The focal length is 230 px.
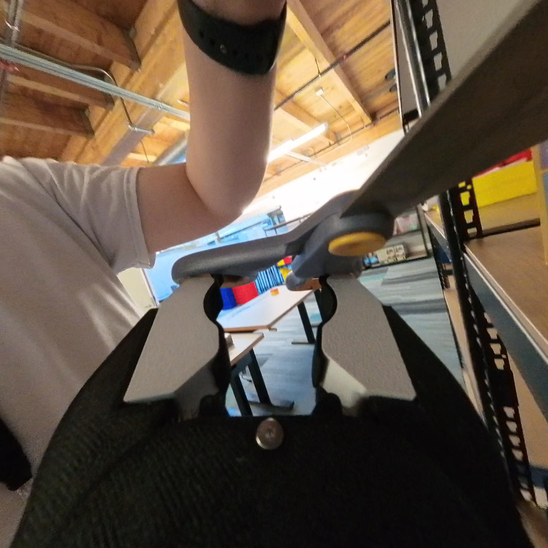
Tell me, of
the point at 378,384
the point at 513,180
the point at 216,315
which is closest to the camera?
the point at 378,384

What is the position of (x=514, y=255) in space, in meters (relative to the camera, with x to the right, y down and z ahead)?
(0.274, -0.022, 0.262)

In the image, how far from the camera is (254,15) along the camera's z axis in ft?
0.39

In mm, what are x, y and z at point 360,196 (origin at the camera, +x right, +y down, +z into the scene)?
(26, -23, 69)

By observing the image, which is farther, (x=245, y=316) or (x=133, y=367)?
(x=245, y=316)

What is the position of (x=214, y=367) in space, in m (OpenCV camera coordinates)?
(-0.018, 0.028, 0.070)

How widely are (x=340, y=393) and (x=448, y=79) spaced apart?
49.7 centimetres

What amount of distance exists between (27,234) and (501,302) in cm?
44.1

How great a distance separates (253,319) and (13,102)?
3221mm

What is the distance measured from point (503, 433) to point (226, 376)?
62.7 centimetres

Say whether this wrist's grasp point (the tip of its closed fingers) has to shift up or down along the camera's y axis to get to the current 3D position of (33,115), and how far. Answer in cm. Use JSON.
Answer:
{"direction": "up", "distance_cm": 164.1}

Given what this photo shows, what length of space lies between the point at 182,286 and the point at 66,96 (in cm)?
328.6

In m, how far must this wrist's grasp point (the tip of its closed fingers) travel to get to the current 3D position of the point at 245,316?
1.97

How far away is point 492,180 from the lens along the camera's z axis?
0.78 m

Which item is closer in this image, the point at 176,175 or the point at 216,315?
the point at 216,315

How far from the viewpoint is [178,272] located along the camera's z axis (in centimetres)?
11.2

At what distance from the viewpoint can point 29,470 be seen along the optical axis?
0.18 metres

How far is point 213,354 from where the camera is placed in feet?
0.24

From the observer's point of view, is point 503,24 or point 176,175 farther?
point 176,175

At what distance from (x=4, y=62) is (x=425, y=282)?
16.474 feet

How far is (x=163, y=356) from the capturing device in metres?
0.07

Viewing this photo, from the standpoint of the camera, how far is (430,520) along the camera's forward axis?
0.04 m

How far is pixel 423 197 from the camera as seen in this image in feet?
0.24

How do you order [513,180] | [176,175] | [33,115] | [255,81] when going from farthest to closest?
[33,115], [513,180], [176,175], [255,81]

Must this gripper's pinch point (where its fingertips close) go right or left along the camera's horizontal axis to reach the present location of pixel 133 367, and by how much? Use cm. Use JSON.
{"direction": "left", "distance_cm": 4.0}

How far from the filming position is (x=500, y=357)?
41.0 centimetres

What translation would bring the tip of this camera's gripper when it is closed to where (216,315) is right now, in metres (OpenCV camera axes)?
(-0.024, 0.032, -0.050)
